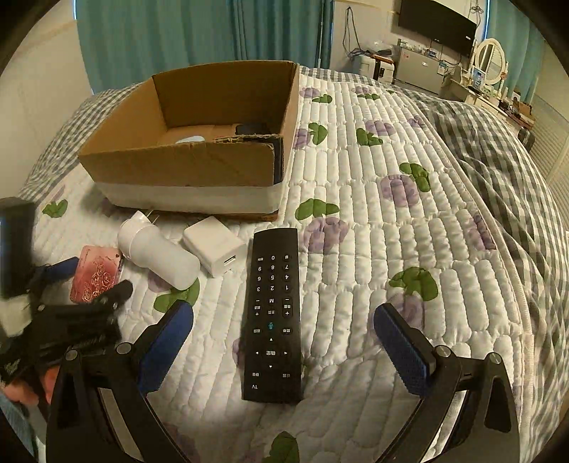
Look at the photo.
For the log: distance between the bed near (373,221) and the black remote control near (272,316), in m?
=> 0.127 metres
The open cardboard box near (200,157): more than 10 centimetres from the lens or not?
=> yes
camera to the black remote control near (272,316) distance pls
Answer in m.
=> 0.156 metres
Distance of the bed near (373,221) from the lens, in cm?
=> 19.7 centimetres
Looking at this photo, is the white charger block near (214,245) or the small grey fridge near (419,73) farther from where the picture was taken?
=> the small grey fridge
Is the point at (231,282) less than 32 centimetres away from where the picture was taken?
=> yes
